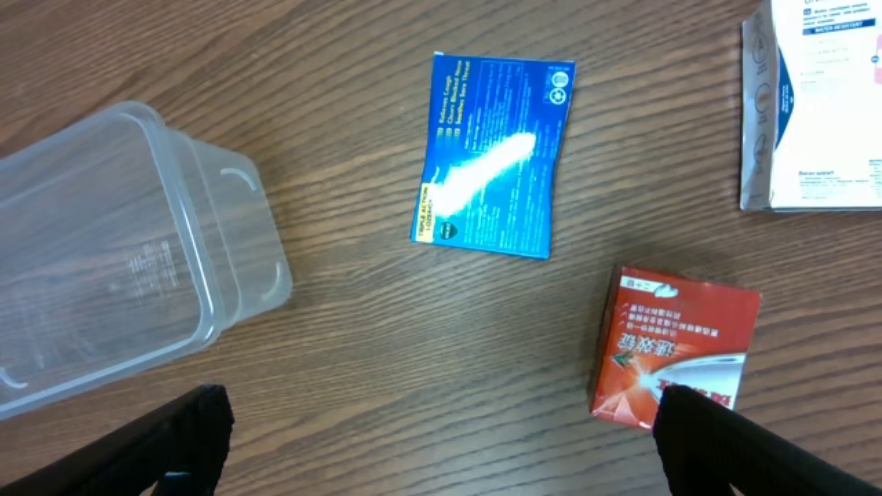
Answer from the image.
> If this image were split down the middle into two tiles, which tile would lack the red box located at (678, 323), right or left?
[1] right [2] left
[2]
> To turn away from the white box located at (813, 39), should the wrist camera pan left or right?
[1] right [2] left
[2]
